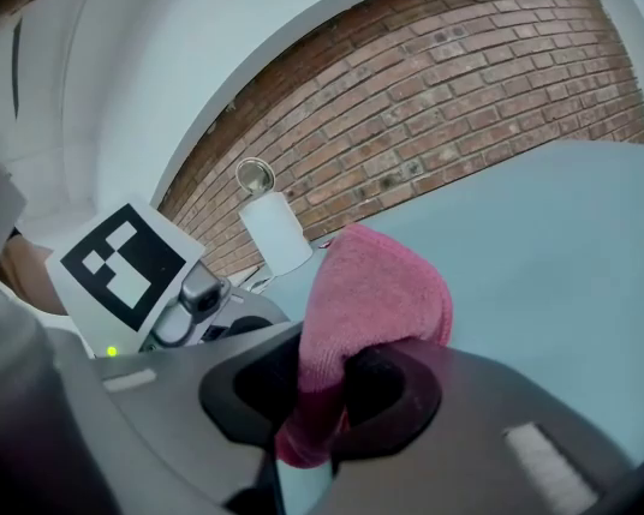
- Please tell me whether pixel (293, 149) or the bunched pink cloth seen at (364, 305) is farther from the camera.
= pixel (293, 149)
- Please tell me whether pixel (446, 117) or pixel (190, 211) is farther from the camera.
= pixel (190, 211)
- Please tell me whether pixel (417, 299) or pixel (440, 183) is farther from the camera.
= pixel (440, 183)
- Please tell me whether pixel (361, 88) or pixel (172, 173) is farther from the camera.
= pixel (172, 173)
- For the log: distance between pixel (190, 211) and the bunched pink cloth seen at (364, 305)? Give it in millimetres. Digits only.
= 1208
- Find the real distance, not the image one, between pixel (417, 299) and pixel (446, 117). Give it in millimetres. Digits only.
= 591
- What's the distance between pixel (440, 183) and pixel (361, 88)? Give it in millimetres. Digits only.
= 382
